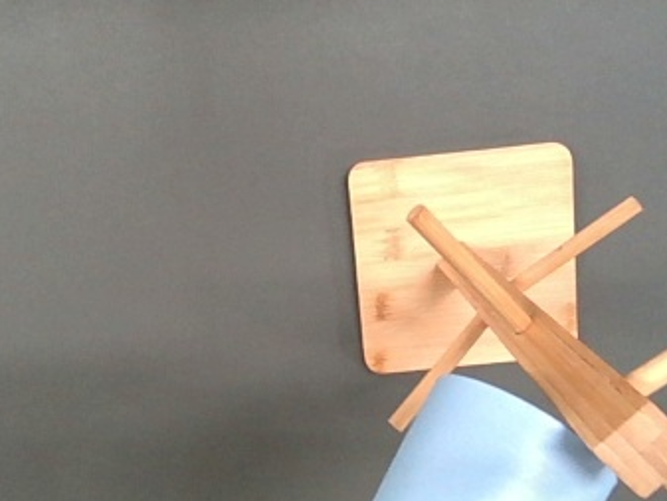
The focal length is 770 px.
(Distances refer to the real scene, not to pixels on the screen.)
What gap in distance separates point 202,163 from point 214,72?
0.219 ft

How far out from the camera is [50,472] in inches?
23.72

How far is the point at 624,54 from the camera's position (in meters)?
0.574

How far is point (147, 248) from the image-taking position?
580mm

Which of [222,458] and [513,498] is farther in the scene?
[222,458]

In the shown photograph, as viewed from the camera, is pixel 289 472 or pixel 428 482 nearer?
pixel 428 482

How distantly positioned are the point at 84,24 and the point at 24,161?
0.363 feet

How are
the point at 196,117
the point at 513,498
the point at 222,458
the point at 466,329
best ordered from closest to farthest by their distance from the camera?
the point at 513,498, the point at 466,329, the point at 196,117, the point at 222,458

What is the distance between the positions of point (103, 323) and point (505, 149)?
1.085 feet

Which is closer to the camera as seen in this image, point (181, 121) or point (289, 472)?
point (181, 121)

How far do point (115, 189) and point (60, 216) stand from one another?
0.049 m

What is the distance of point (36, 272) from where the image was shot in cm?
58.0

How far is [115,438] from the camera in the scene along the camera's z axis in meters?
0.601

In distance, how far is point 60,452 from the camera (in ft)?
1.970

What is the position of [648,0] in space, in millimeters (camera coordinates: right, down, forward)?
(223, -177, 570)

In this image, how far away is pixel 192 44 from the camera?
0.560m

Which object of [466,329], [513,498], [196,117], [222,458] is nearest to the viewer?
[513,498]

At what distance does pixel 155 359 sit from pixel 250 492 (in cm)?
13.4

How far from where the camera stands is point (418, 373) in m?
0.602

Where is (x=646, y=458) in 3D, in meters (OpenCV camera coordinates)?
(0.100, 0.067, 0.251)

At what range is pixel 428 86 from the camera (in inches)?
22.51

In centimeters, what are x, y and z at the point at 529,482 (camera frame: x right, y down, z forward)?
(6.8, 8.1, 27.0)

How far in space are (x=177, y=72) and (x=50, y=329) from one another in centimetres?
22.2
